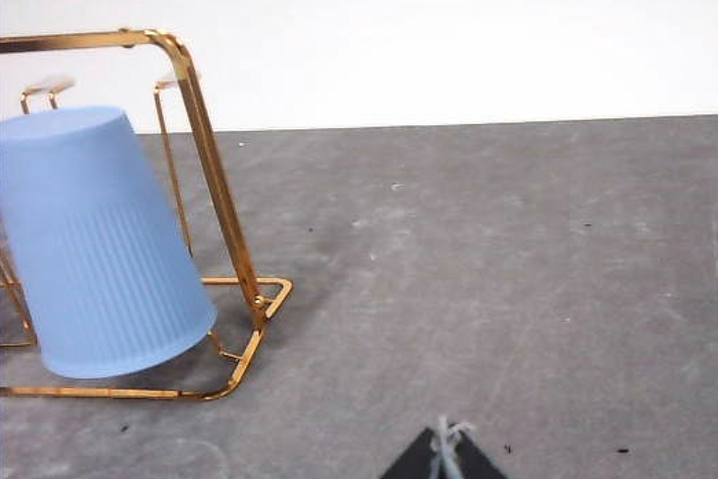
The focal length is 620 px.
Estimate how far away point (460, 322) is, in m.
0.383
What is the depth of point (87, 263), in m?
0.268
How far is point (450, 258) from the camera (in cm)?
45.4
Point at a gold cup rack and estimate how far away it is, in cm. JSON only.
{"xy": [262, 306], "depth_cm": 38.3}
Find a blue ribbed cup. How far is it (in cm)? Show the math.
Location: (114, 292)
Endpoints: (63, 109), (138, 369)
Size in pixels = √((138 - 63)² + (369 - 109)²) = 271 px
Real size ≈ 11.9 cm
Distance = focal length · real size / size in pixels = 620 · 11.9 / 271 = 27.2 cm
